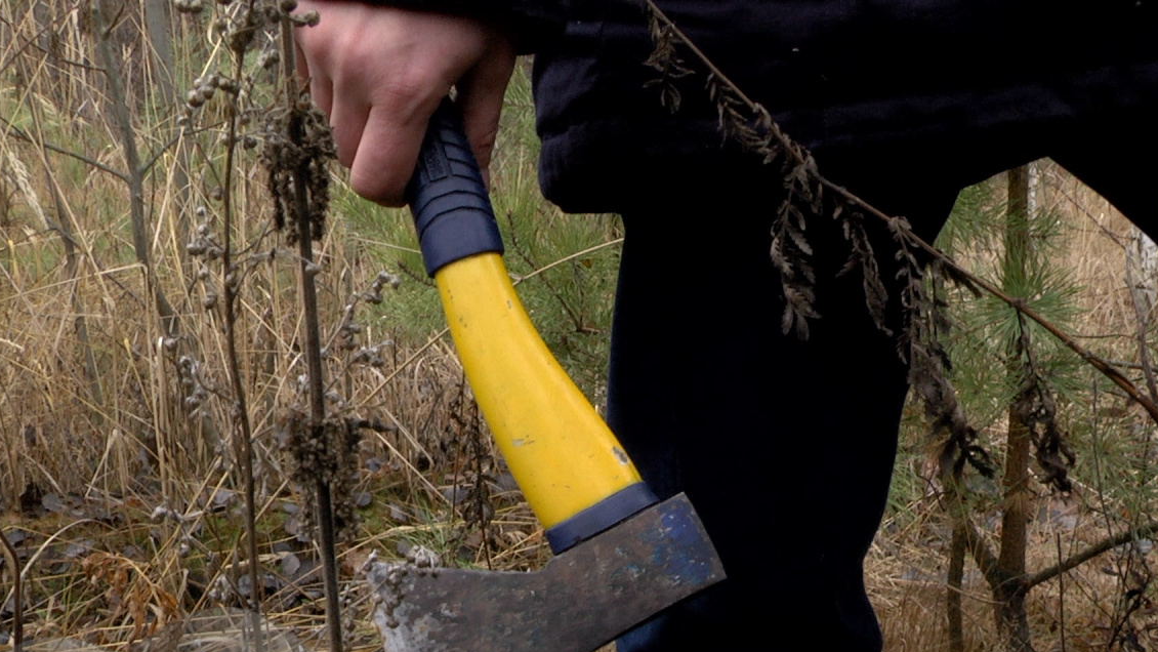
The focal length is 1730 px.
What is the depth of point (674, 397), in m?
0.860
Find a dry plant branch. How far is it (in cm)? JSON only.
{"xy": [312, 343], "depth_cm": 78.8}
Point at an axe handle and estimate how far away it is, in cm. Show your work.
Location: (513, 352)
Endpoints: (426, 131), (595, 533)
Size in pixels = sqrt((595 - 426)**2 + (533 - 131)**2) = 436 px
True size ~ 20.3 cm
Distance = focal length * true size / size in pixels = 1730 * 20.3 / 436 = 80.5 cm
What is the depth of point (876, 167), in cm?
79.7
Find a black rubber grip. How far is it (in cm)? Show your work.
Location: (450, 196)
Endpoints: (440, 104), (458, 259)
Size in pixels = sqrt((458 - 440)**2 + (259 - 104)**2) = 156 px
True size ~ 7.4 cm
Distance = focal length * true size / size in pixels = 1730 * 7.4 / 156 = 82.1 cm
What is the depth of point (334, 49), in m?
0.783
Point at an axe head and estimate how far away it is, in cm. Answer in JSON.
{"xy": [533, 616], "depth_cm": 77.3}
